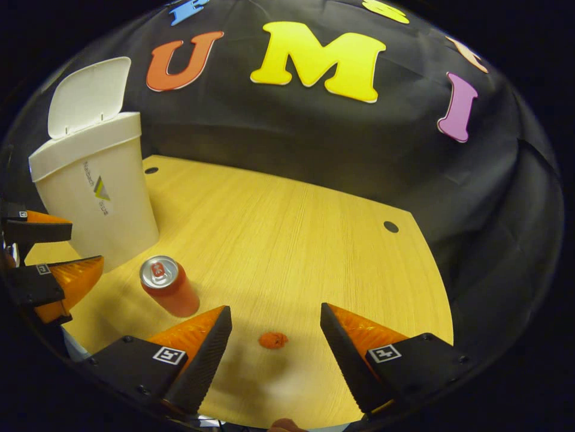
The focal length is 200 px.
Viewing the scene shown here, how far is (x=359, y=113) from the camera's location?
0.433 m

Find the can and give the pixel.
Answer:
[168, 287]

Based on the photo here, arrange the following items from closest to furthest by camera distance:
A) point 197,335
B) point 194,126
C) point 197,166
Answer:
point 197,335 → point 194,126 → point 197,166

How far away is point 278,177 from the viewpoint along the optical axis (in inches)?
24.69

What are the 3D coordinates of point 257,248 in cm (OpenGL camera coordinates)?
(-5.8, -7.0, -35.7)

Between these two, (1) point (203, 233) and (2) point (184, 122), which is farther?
(2) point (184, 122)

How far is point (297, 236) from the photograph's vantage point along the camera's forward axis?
40.8 centimetres

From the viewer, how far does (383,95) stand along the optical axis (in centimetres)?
37.9

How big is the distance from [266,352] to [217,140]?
638 millimetres

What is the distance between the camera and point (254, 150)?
563mm

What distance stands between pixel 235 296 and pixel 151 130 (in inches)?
27.13

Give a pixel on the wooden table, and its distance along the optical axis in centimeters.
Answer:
(282, 240), 38.9 centimeters

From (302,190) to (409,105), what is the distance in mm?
465

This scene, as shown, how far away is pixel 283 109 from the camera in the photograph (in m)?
0.458

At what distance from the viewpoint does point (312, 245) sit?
1.291 feet

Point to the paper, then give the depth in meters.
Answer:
(273, 340), 0.208 meters

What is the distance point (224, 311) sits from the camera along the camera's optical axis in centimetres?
12.9

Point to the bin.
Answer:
(96, 192)

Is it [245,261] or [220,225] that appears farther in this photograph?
[220,225]

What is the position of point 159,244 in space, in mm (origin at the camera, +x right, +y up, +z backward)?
(-246, -60, -304)

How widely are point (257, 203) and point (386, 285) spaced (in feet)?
1.232
